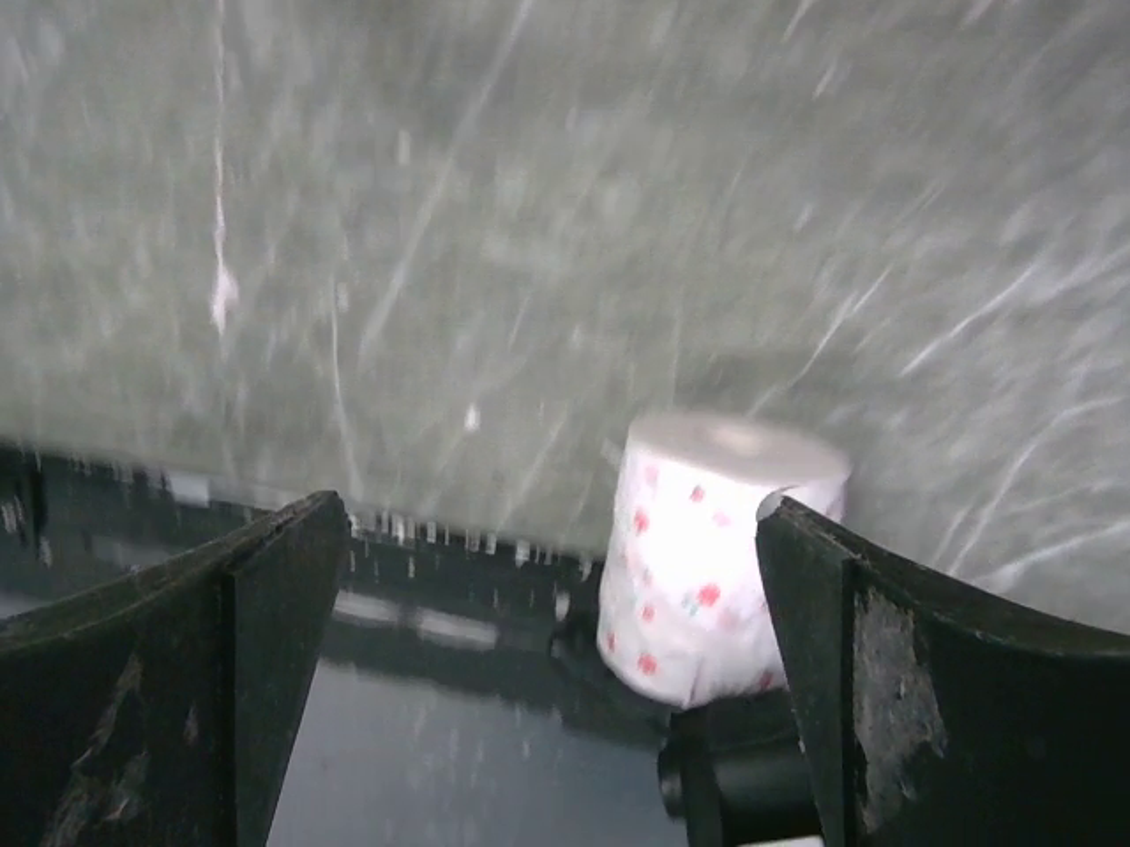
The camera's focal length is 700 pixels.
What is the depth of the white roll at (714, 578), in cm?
33.9
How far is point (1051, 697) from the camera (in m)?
0.061
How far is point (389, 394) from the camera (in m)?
0.426
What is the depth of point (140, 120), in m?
0.414
